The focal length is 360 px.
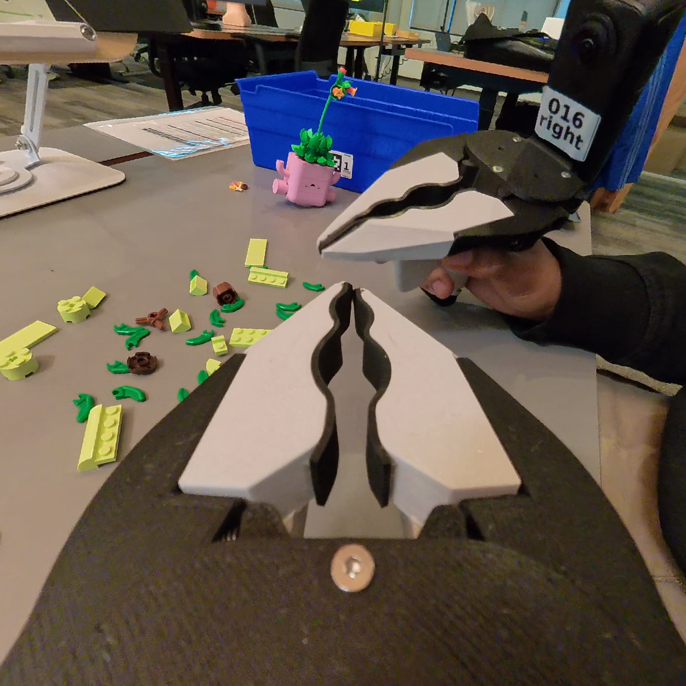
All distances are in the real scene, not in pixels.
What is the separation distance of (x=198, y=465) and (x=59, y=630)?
2.6cm

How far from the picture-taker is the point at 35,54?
1.002 feet

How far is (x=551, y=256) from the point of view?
0.260 meters

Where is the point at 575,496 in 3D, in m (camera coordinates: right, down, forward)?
(0.041, 0.027, 0.063)

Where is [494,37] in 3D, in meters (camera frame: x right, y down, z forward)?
(0.562, -1.131, 1.235)

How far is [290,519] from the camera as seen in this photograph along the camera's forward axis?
7.4 cm

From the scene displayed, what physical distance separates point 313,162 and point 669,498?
1.326 ft

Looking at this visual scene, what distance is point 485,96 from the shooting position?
144.0 centimetres

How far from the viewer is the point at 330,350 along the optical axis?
0.340ft

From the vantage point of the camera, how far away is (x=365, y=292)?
0.411 ft

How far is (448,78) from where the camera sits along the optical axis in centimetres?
160.5

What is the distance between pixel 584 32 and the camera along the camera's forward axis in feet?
0.501

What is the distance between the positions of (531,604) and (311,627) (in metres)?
0.028

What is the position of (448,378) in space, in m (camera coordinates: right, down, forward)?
(0.026, 0.008, 0.088)

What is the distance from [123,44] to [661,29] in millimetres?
458

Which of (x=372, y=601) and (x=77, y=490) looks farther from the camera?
(x=77, y=490)

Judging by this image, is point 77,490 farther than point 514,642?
Yes

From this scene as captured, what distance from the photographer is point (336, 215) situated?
0.415m

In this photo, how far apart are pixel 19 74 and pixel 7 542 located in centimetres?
534.0
